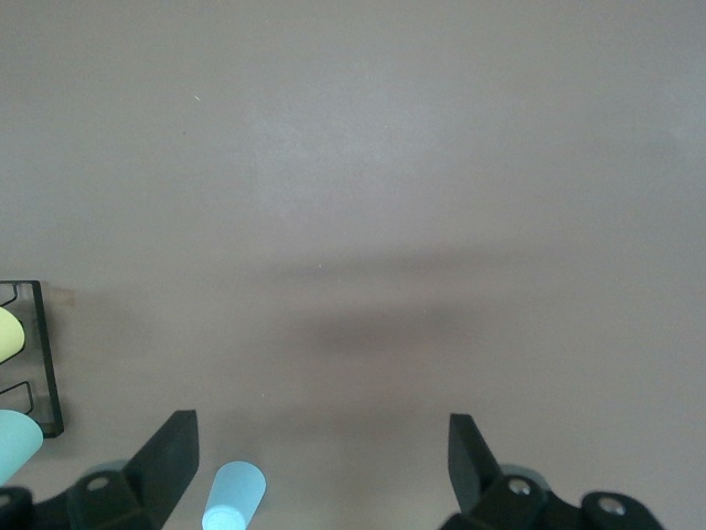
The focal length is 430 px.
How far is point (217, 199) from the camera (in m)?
0.556
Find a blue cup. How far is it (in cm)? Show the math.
Pixel: (234, 495)
Edges: (210, 490), (257, 506)
Size in the image = sqrt((257 - 210)^2 + (506 - 490)^2) = 50 px
Real size: about 6.7 cm
Distance from the camera = focal length * real size / size in the image = 430 * 6.7 / 50 = 57.6 cm
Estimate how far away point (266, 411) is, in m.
0.606
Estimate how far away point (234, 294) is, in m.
0.577
